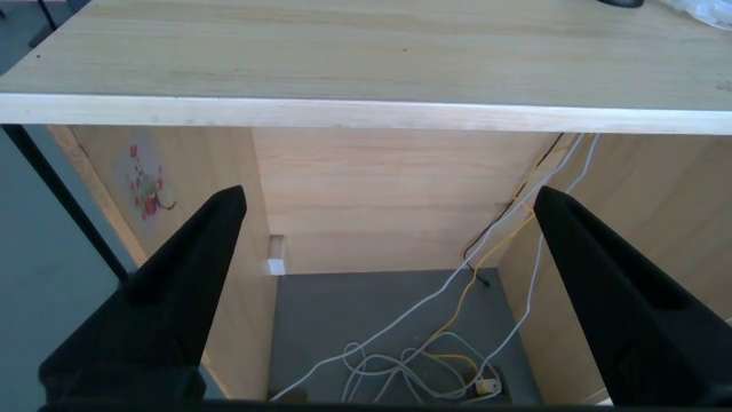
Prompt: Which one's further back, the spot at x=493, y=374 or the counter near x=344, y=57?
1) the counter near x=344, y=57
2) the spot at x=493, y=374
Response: 2

